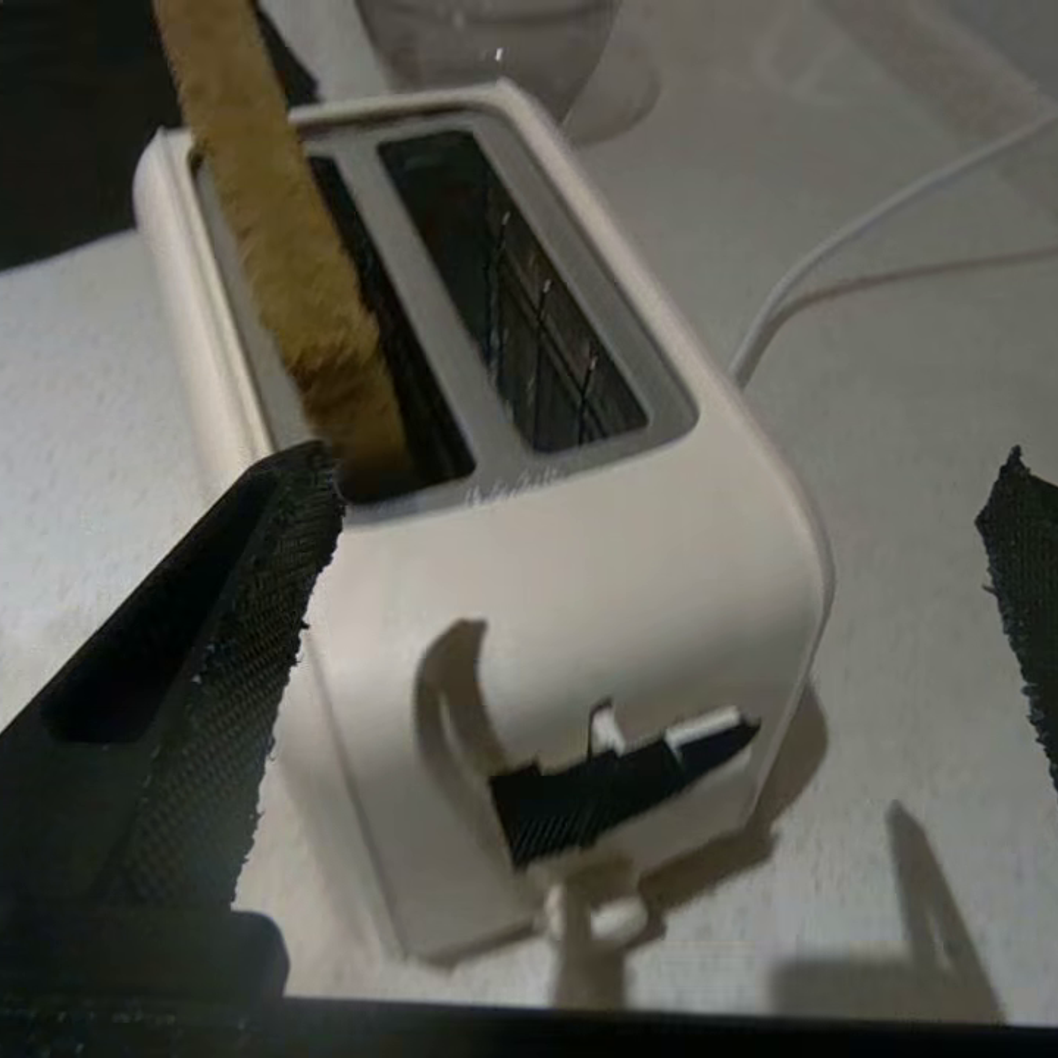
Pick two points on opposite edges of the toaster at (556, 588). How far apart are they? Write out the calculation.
Real size ~ 21.6 cm
Endpoints: (547, 922), (568, 146)
Size in pixels = sqrt((568 - 547)**2 + (922 - 146)**2) = 776 px
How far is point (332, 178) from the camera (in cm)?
26.4
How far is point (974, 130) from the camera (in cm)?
59.6
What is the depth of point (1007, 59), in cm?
57.3
